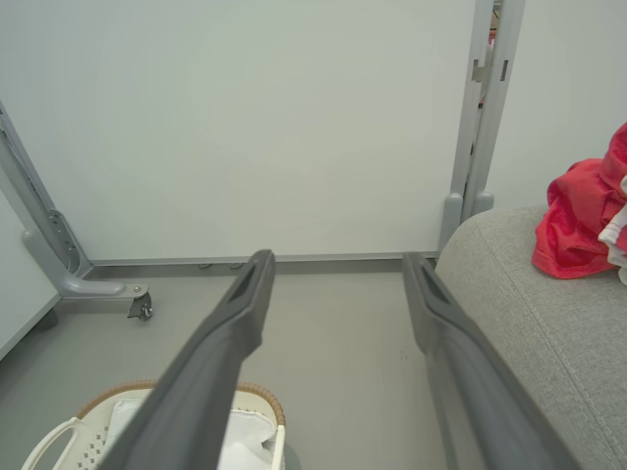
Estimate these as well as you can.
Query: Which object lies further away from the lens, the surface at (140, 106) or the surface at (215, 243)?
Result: surface at (215, 243)
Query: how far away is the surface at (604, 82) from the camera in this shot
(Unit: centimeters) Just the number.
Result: 56.2
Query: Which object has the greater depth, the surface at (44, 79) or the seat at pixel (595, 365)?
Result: surface at (44, 79)
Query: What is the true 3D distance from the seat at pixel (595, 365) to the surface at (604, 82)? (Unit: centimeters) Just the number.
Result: 61.1
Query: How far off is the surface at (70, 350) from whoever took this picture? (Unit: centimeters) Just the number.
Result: 73.5
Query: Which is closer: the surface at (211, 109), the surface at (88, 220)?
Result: surface at (211, 109)
